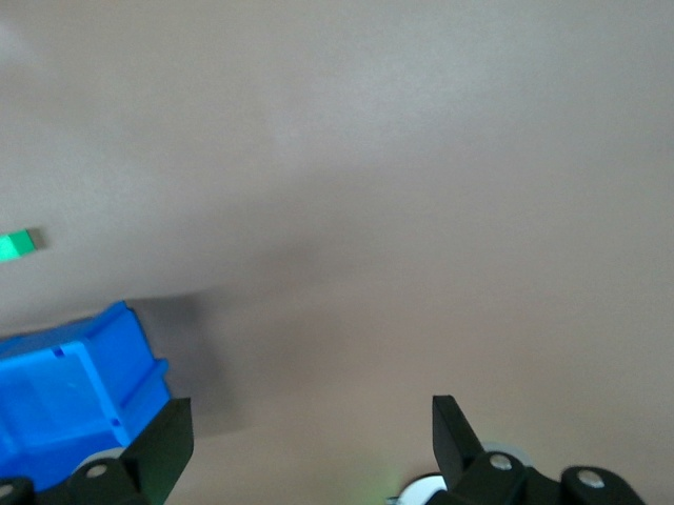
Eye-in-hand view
Is the green cube located at (19, 244) out past 110 cm from the camera? True or false?
Answer:
False.
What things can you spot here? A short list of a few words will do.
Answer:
Blue bin, green block, black gripper fingers
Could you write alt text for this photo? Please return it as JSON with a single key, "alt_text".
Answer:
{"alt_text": "Wrist camera view of a plain greyish surface with a blue plastic bin and a small green block at the left, and black gripper fingers along the bottom edge."}
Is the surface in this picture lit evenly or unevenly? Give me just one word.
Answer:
Unevenly
